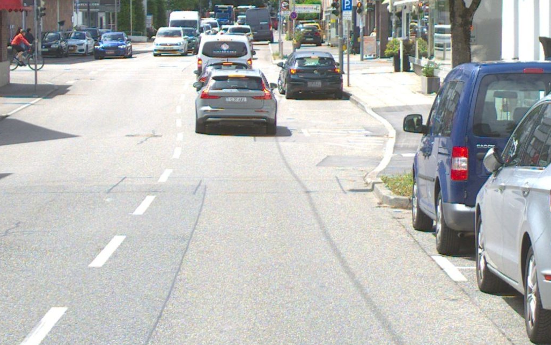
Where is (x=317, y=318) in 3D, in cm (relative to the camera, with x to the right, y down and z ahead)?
(29, 102, 1301)

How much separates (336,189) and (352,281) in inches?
421

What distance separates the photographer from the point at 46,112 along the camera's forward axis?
50.4m

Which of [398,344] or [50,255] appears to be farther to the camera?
[50,255]

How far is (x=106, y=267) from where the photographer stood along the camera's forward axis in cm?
1593

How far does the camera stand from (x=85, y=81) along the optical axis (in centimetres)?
6748

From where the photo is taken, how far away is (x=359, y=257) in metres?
16.9

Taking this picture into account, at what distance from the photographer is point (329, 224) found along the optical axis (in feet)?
67.2

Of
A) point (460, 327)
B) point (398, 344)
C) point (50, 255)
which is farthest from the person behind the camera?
point (50, 255)

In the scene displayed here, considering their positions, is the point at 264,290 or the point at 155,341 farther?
the point at 264,290

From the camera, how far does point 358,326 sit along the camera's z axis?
12.4m

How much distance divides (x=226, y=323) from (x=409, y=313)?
1448mm

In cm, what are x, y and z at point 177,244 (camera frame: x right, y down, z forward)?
(-97, 71, 1824)

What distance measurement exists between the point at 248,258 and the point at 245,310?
11.4ft

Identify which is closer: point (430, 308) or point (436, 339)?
point (436, 339)

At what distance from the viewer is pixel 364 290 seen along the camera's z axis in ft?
47.2

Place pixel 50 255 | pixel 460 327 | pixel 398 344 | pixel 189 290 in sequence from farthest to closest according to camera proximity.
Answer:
pixel 50 255 → pixel 189 290 → pixel 460 327 → pixel 398 344

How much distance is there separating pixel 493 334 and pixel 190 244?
652 centimetres

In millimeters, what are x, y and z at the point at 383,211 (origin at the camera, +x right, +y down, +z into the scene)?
(1310, 469, 22329)

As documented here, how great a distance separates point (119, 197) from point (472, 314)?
11739 millimetres

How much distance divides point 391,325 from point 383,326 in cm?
14

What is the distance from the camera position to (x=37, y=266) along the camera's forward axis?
15.7m

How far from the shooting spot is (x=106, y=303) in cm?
1335
